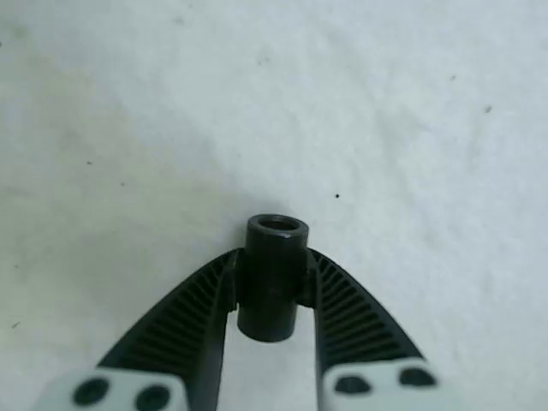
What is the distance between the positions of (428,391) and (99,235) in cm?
10.3

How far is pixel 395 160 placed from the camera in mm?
119

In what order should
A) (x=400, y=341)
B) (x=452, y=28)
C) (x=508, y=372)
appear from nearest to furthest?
(x=400, y=341) → (x=452, y=28) → (x=508, y=372)

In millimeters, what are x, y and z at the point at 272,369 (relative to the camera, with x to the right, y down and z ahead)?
(-4, 59, 140)

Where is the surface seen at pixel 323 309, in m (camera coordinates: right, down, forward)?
(0.010, 0.026, 0.097)

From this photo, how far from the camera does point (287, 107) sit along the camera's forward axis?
115mm

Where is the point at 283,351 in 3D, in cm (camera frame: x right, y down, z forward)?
(0.0, 5.2, 13.7)

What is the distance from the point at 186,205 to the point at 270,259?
0.033 meters

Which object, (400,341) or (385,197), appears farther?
(385,197)

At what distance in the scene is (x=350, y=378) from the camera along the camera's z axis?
0.242 ft

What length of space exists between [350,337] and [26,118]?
110 mm

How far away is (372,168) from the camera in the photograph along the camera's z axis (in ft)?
0.393

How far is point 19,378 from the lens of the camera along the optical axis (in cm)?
13.7

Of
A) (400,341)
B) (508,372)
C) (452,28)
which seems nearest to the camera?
(400,341)

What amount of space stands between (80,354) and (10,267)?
1.48 inches

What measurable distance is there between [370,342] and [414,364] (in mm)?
11

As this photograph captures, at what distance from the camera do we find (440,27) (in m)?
0.110

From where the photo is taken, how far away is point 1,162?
11.7cm

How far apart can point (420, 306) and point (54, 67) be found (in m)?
0.137

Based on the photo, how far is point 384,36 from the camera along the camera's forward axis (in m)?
0.110

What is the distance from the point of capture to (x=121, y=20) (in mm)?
108

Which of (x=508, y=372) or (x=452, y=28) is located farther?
(x=508, y=372)
